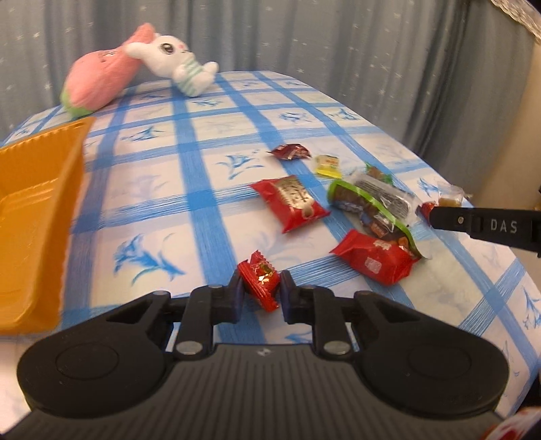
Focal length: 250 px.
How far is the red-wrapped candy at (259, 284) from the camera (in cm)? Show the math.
Actual size ≈ 2.0 cm
Edge pixels: (250, 292), (276, 270)
Size in the image = √((276 − 250)² + (292 − 270)²) = 34 px
Depth = focal length × actual size ÷ size in the image = 250 × 2.0 ÷ 34 = 14.7 cm
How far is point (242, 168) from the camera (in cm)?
28.6
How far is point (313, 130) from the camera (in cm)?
37.4
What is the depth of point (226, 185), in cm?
26.1
